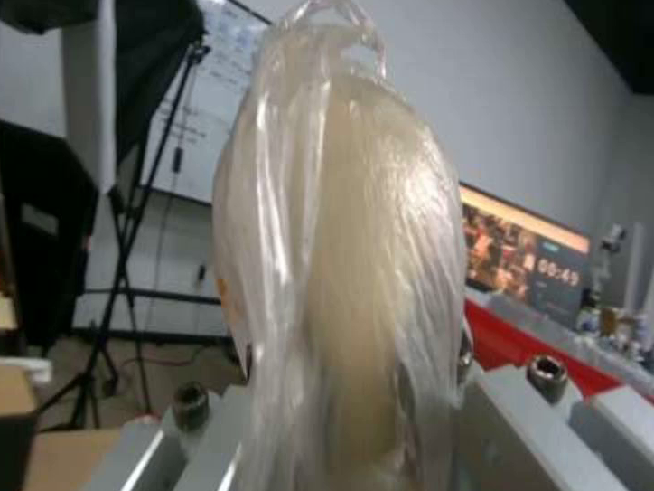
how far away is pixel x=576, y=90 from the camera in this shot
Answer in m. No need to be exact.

approximately 5.0 metres

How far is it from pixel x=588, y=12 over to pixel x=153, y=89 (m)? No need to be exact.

approximately 5.0 metres

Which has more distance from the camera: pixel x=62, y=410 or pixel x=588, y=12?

pixel x=588, y=12

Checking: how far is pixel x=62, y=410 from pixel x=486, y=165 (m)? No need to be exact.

approximately 3.7 metres

